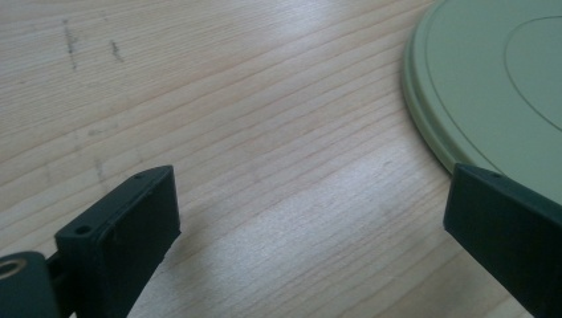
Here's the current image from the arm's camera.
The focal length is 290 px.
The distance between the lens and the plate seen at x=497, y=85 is 5 in.
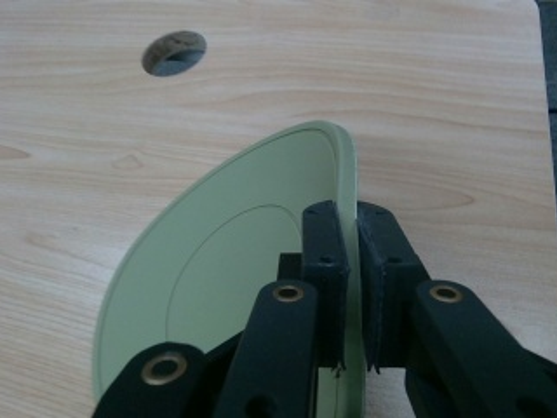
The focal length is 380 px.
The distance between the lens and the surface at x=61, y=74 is 12 in.
